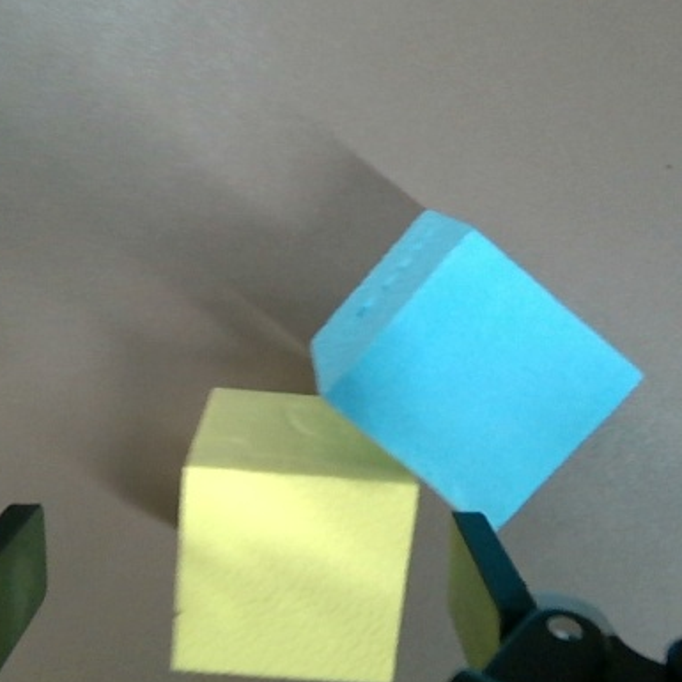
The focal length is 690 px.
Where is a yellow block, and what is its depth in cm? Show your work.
Position in the image: (294, 509)
Opposite edges: (180, 528), (410, 545)
Size in pixels = √((410 − 180)² + (545 − 528)²) = 231 px
Physical size ≈ 6.0 cm
Distance from the camera = focal length × physical size / size in pixels = 690 × 6.0 / 231 = 17.9 cm
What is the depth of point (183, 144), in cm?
22.4
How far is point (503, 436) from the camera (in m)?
0.18
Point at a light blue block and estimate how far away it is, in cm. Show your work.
Position in the image: (452, 356)
Opposite edges: (393, 455), (539, 286)
Size in pixels = √((539 − 393)² + (455 − 286)²) = 223 px
Physical size ≈ 5.6 cm
Distance from the camera = focal length × physical size / size in pixels = 690 × 5.6 / 223 = 17.3 cm
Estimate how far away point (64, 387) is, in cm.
23.7
